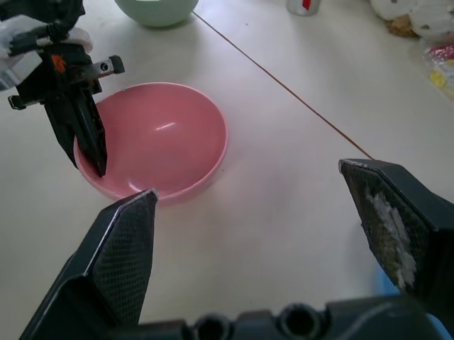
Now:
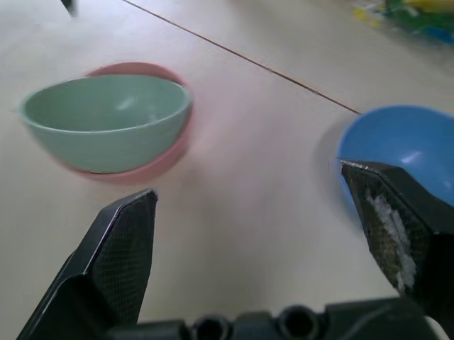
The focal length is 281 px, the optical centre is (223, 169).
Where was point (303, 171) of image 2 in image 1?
[333, 254]
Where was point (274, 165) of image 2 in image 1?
[303, 239]
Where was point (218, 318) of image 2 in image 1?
on the gripper
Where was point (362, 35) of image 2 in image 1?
[430, 113]
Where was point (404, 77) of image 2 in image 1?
out of view
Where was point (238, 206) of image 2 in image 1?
[253, 276]
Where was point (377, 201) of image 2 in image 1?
on the gripper
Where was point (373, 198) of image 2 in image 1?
on the gripper
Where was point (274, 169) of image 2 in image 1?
[302, 244]
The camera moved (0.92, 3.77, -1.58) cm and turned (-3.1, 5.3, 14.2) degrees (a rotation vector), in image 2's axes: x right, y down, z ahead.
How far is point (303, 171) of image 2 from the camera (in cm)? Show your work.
Same point in image 1: (333, 254)
Lens distortion: small
Without the rotation = (333, 254) rotated by (3.1, -5.3, -14.2) degrees = (318, 210)
Disparity in y = 210 - 171 = 39 px
Pixels from centre = 210 - 169 = 41 px
Depth = (focal length * move down - pixels from centre * move ahead) / disparity = (281 * 3.77 - 41 * (-1.58)) / 39 = (1059.37 - (-64.78)) / 39 = 1124.15 / 39 = 28.8 cm
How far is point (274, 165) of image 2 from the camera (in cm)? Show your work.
Same point in image 1: (303, 239)
Lens distortion: small
Without the rotation = (303, 239) rotated by (3.1, -5.3, -14.2) degrees = (287, 204)
Disparity in y = 204 - 165 = 39 px
Pixels from centre = 204 - 169 = 35 px
Depth = (focal length * move down - pixels from centre * move ahead) / disparity = (281 * 3.77 - 35 * (-1.58)) / 39 = (1059.37 - (-55.3)) / 39 = 1114.67 / 39 = 28.6 cm
